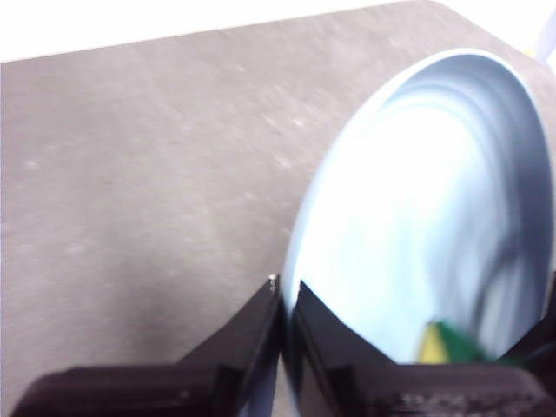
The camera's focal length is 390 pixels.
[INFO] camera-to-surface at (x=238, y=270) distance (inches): 15.8
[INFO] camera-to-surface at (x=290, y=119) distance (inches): 23.0
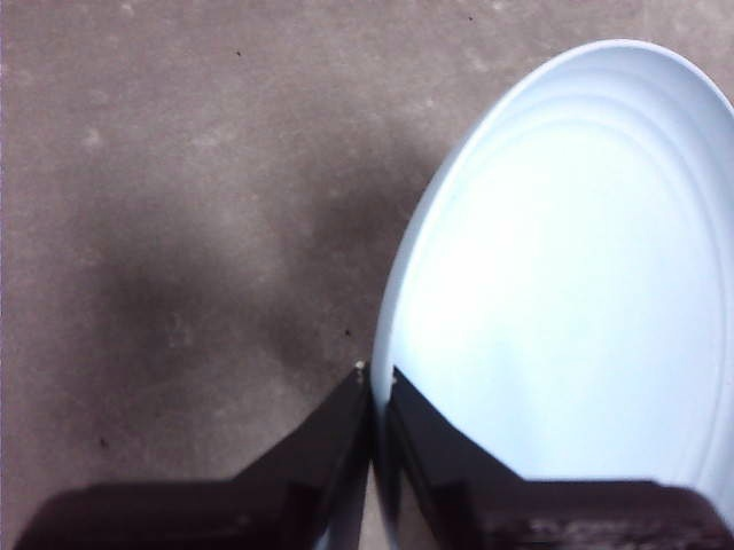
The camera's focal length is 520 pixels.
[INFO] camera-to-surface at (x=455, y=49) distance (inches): 19.0
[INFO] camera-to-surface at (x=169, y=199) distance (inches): 13.6
